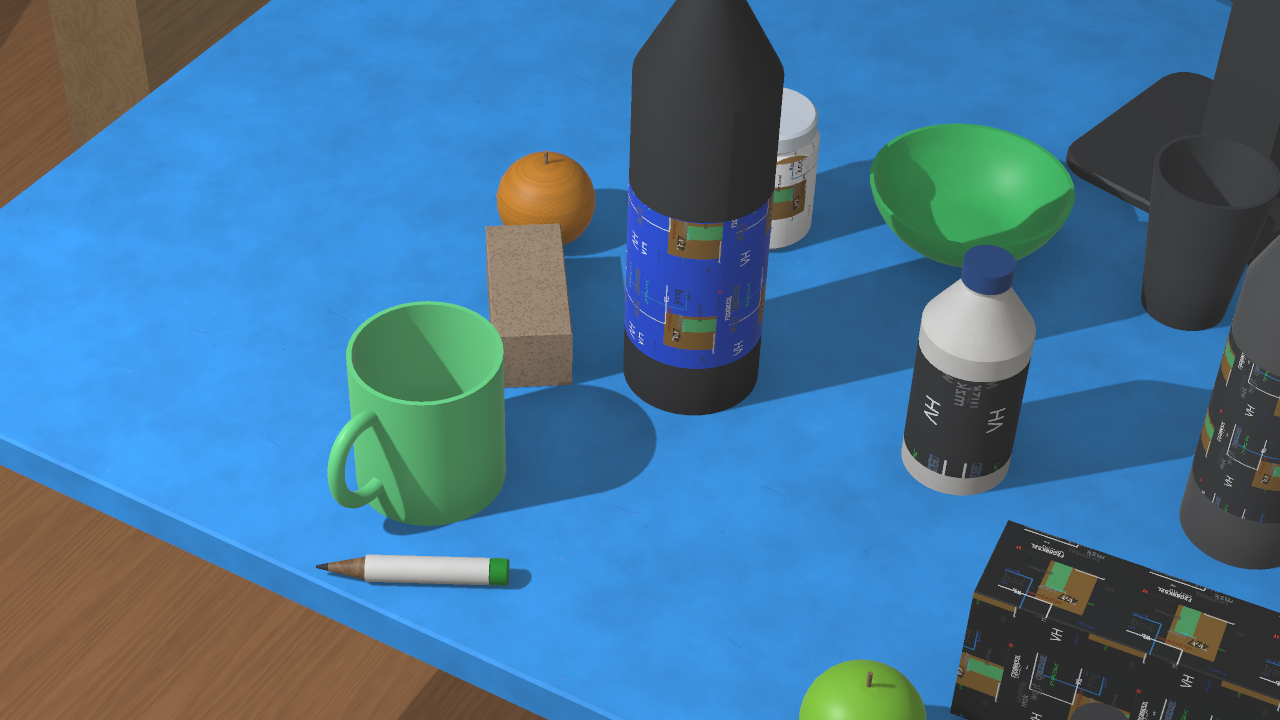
<question>Depth to the bottle located at (969, 378), please. Roughly is fine.</question>
<answer>1.2 metres</answer>
<question>Estimate, in the real 3D scene, the distance from the bottle located at (969, 378) to the bowl located at (970, 191). Roughly is fine.</question>
<answer>0.3 metres</answer>
<question>Taking the surface at (1276, 333) as the closer one, how much farther is the bowl located at (970, 191)? Roughly is fine.</question>
<answer>0.4 metres</answer>
<question>The box located at (530, 303) or the surface at (585, 34): which one is nearer the camera?</question>
<answer>The box located at (530, 303)</answer>
<question>The mug located at (429, 439) to the surface at (741, 297), how far? Roughly is fine.</question>
<answer>0.2 metres</answer>
